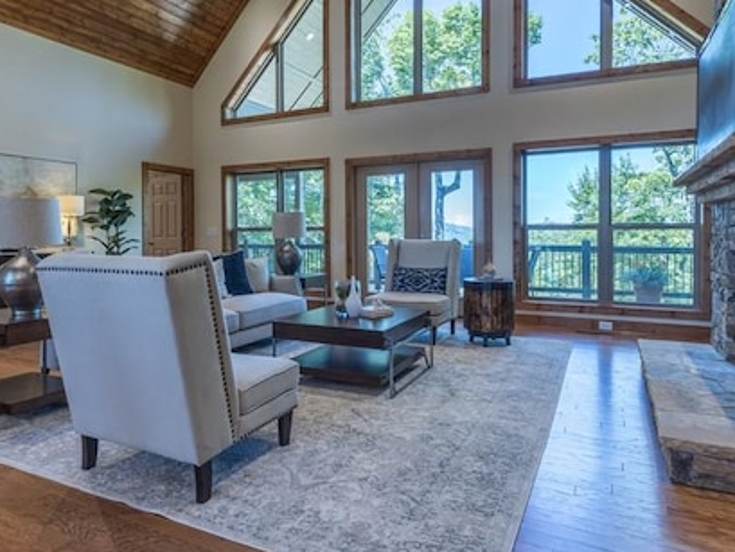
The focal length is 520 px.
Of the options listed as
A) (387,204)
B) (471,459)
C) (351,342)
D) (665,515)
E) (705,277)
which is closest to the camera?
(665,515)

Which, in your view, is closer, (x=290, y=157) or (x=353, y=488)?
(x=353, y=488)

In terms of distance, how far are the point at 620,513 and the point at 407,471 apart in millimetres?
880

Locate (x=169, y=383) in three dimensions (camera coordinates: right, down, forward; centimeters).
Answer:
(-77, 41, 206)

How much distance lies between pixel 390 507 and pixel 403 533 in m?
0.18

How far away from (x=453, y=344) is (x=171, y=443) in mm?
3306

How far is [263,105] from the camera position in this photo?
7.74 metres

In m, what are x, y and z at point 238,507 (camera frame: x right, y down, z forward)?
(-0.52, 0.92, 2.17)

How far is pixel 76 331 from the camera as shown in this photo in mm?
2246

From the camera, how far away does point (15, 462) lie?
2.60m

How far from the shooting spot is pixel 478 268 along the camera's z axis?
21.1 feet

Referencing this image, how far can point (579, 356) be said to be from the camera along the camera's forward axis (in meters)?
4.61

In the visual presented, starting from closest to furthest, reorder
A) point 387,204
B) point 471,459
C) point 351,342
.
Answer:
point 471,459 < point 351,342 < point 387,204

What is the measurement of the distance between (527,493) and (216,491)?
1318 mm

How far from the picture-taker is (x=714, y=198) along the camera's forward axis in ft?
11.2

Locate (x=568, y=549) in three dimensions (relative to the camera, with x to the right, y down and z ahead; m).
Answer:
(0.70, 0.94, 1.91)

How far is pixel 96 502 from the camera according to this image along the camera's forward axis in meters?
2.23

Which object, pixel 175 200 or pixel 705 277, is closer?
pixel 705 277

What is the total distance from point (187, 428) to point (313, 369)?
167 centimetres

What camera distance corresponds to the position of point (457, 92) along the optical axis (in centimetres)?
629

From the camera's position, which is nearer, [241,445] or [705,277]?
[241,445]

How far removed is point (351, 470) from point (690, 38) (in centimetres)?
538

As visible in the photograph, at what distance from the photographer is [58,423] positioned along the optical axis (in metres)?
3.11
